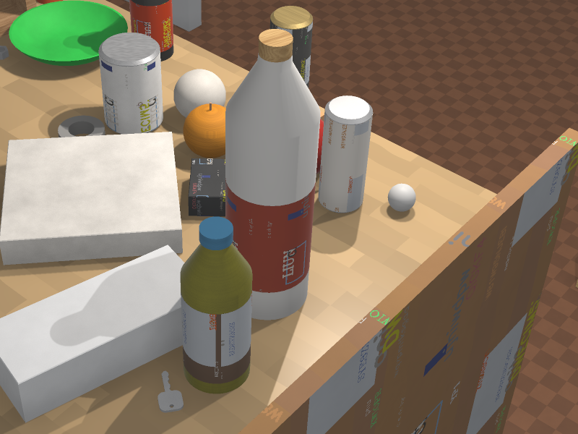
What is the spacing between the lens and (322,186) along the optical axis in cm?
121.2

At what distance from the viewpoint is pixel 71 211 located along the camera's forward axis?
45.43 inches

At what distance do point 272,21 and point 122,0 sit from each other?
82.90 inches

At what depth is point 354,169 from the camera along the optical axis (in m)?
1.181

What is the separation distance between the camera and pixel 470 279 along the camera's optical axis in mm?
1060

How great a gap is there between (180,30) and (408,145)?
0.840 metres

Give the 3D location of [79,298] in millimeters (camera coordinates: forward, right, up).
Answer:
(1026, -205, -79)

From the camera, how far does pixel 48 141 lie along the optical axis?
124.8 centimetres

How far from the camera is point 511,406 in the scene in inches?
83.63

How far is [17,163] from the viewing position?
1.214 meters

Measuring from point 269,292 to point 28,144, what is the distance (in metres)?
0.375

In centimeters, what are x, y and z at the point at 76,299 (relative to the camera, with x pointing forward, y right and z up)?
(102.5, -20.7, -8.1)

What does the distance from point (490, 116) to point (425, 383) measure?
6.242 ft

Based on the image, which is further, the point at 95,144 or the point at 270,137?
the point at 95,144

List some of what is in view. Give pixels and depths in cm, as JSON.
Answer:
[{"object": "can", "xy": [131, 83], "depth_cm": 126.7}, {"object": "bowl", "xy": [66, 31], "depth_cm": 149.6}]

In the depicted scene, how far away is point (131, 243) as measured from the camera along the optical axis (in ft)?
3.748

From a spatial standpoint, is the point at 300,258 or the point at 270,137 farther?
the point at 300,258
